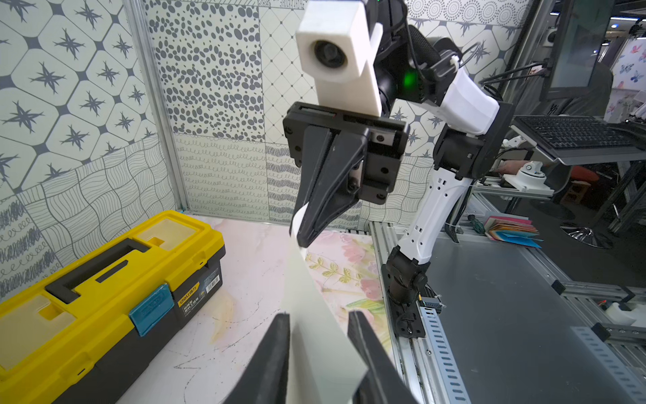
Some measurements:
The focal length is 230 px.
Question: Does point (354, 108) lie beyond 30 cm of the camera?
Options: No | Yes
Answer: No

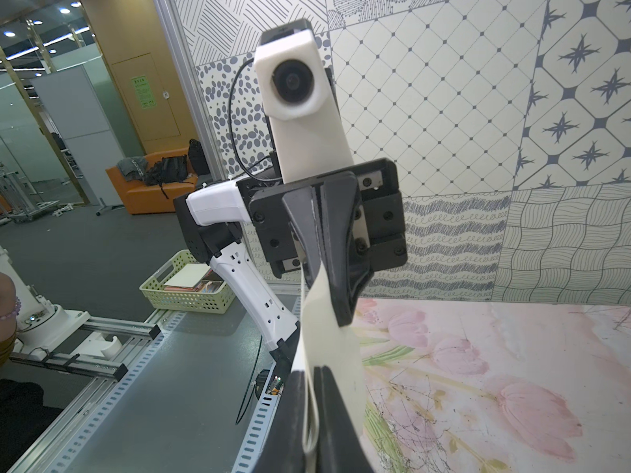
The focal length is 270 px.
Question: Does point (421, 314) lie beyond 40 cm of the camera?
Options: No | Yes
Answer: Yes

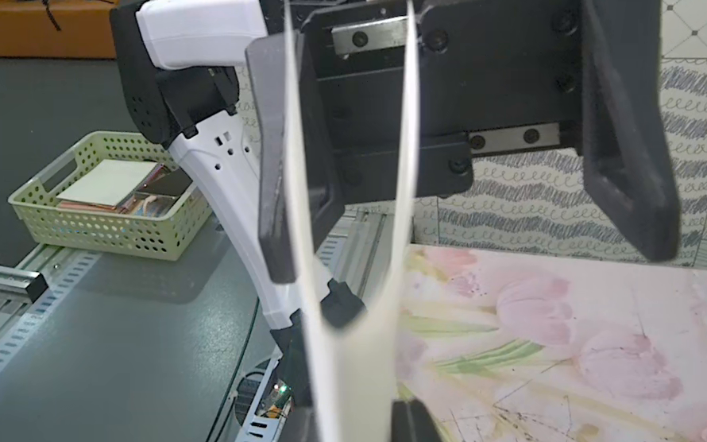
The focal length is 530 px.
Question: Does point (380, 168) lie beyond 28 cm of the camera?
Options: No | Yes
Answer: No

